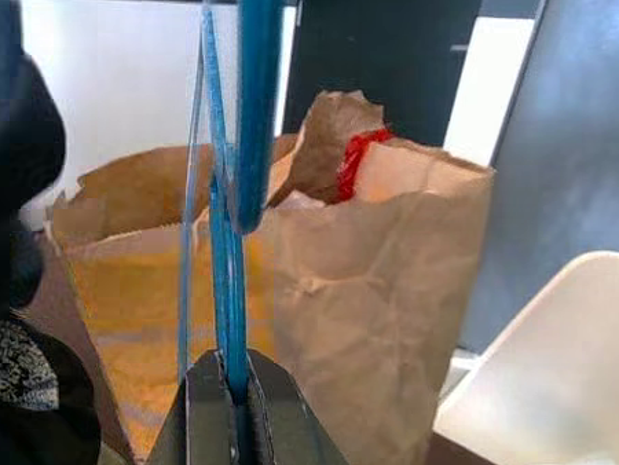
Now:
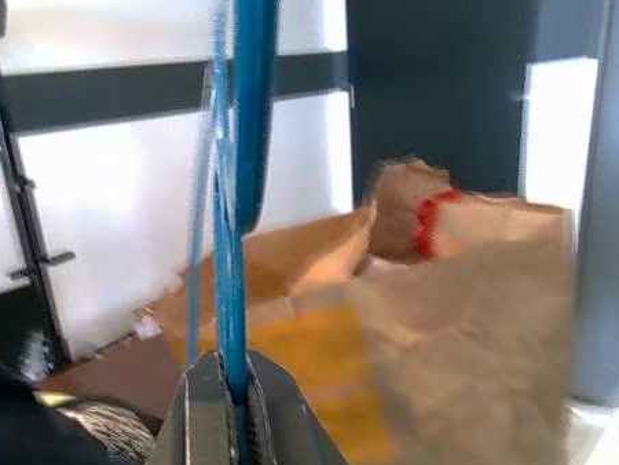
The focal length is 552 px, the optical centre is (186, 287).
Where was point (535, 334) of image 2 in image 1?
[435, 293]
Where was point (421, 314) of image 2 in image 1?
[330, 259]
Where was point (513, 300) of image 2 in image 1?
[422, 256]
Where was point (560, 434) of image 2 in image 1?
[438, 388]
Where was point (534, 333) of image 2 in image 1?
[434, 291]
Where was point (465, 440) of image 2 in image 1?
[349, 391]
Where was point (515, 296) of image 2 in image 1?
[424, 252]
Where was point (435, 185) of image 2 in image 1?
[367, 120]
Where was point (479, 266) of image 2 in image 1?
[396, 216]
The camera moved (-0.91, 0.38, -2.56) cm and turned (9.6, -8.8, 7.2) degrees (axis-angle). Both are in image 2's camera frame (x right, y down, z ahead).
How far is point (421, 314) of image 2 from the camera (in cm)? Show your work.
Same point in image 1: (330, 259)
Lens distortion: small
Without the rotation = (330, 259) rotated by (-9.6, 8.8, -7.2) degrees = (427, 328)
Shift in y = 328 - 314 = 14 px
Pixels from centre = 328 - 287 = 41 px
Depth = (focal length * move down - pixels from centre * move ahead) / shift = (552 * 0.38 - 41 * (-2.56)) / 14 = (209.76 - (-104.96)) / 14 = 314.72 / 14 = 22.5 cm
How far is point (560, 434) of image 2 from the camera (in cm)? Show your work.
Same point in image 1: (438, 388)
Lens distortion: small
Without the rotation = (438, 388) rotated by (-9.6, 8.8, -7.2) degrees = (582, 458)
Shift in y = 458 - 434 = 24 px
Pixels from centre = 458 - 287 = 171 px
Depth = (focal length * move down - pixels from centre * move ahead) / shift = (552 * 0.38 - 171 * (-2.56)) / 24 = (209.76 - (-437.76)) / 24 = 647.52 / 24 = 27.0 cm
